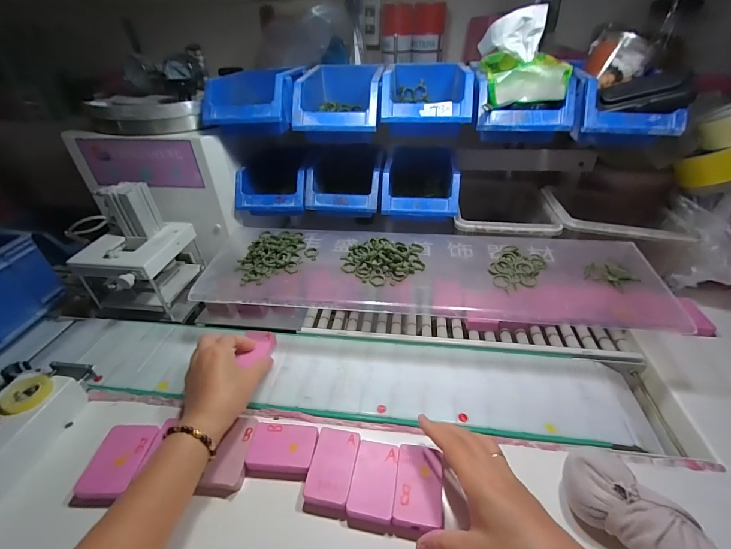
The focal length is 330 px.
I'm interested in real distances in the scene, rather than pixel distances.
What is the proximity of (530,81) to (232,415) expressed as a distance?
0.53m

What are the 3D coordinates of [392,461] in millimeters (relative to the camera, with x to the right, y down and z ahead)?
(28, 192, 343)

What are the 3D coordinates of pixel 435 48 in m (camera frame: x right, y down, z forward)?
(0.143, -0.462, 0.683)

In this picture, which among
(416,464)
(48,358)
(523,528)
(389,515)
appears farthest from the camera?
(48,358)

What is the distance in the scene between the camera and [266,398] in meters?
0.42

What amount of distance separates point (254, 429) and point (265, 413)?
3.0cm

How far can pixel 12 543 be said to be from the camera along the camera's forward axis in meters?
0.34

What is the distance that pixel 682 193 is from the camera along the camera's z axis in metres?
0.53

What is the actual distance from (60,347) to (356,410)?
17.76 inches

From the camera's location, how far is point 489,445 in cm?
31.8

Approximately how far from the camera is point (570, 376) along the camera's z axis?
0.43 metres

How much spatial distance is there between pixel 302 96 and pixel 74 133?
15.43 inches

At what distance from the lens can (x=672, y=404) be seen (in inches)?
16.42

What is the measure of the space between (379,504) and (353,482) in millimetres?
31

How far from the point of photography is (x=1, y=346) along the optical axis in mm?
492

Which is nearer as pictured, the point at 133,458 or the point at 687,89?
the point at 133,458

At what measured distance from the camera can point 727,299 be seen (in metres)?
0.57

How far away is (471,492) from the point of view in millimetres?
264

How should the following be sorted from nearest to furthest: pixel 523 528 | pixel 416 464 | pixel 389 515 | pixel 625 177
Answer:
pixel 523 528 → pixel 389 515 → pixel 416 464 → pixel 625 177

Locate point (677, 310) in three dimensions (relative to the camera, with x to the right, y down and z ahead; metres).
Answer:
(0.368, 0.043, 0.393)

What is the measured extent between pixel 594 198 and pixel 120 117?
2.697 feet

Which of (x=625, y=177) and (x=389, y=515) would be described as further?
(x=625, y=177)

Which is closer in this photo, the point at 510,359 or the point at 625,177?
the point at 510,359
